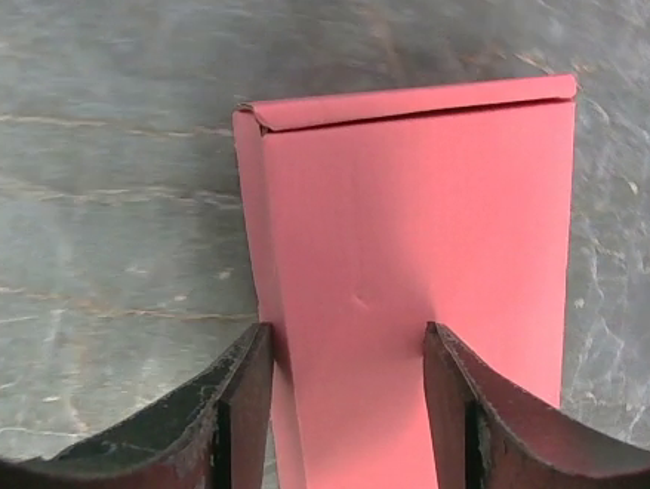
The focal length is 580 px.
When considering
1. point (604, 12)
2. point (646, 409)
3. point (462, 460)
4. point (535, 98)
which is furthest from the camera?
point (646, 409)

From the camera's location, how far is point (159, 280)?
0.491 ft

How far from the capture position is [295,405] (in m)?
0.14

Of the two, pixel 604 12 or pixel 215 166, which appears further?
pixel 604 12

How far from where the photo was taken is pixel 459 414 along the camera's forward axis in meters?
0.10

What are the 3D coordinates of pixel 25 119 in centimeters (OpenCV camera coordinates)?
(-6.6, -2.8, 13.2)

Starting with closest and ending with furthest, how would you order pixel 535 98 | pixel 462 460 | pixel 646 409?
1. pixel 462 460
2. pixel 535 98
3. pixel 646 409

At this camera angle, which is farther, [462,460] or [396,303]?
[396,303]

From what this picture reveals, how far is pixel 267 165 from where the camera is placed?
0.12 m

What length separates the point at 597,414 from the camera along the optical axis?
210 mm

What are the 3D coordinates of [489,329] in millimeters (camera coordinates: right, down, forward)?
(45, 23, 154)

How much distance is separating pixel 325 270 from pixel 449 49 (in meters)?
0.07

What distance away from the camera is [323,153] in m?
0.13

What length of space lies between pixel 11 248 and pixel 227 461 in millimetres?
79

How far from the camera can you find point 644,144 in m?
0.18

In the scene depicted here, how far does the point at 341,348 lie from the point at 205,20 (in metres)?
0.08

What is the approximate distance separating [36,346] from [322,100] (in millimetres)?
92

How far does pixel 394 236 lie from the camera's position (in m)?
0.14

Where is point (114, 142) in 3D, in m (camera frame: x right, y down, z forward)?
(-0.049, -0.024, 0.138)

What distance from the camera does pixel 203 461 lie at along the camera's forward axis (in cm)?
8.1

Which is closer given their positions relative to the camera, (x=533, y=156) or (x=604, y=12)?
(x=533, y=156)

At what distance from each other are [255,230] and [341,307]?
28 mm

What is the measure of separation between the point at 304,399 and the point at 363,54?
88 mm
